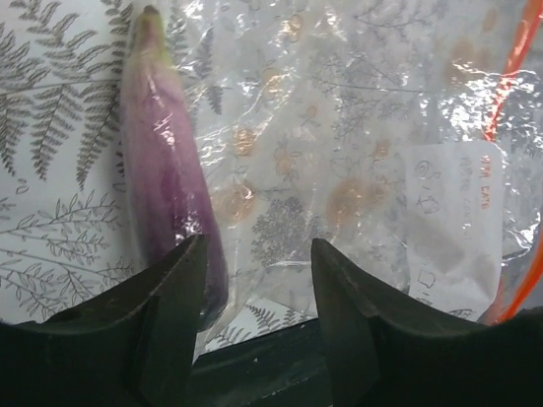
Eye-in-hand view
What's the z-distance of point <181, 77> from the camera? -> About 0.204m from the camera.
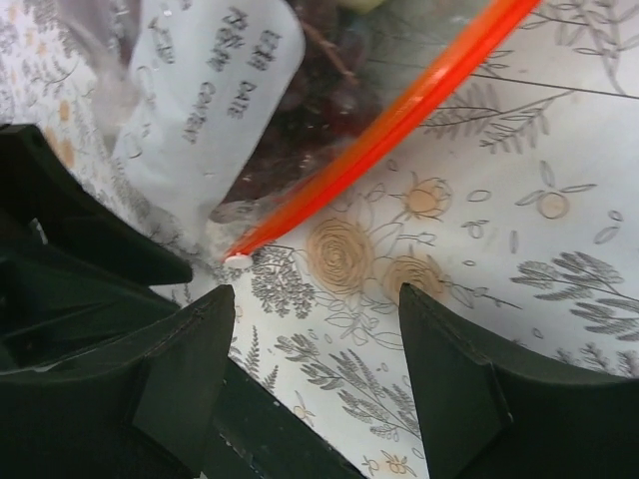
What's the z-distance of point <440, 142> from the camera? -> About 0.158m from the camera.
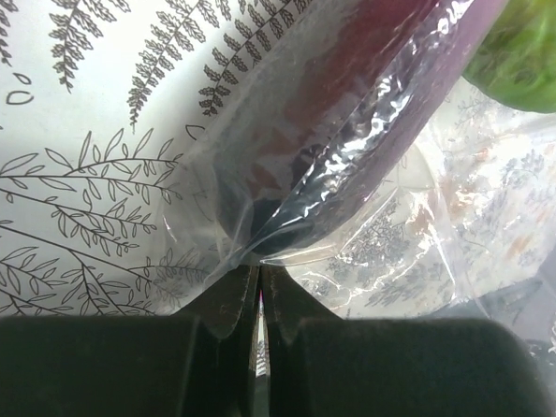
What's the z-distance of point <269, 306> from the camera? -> About 0.088m from the camera.
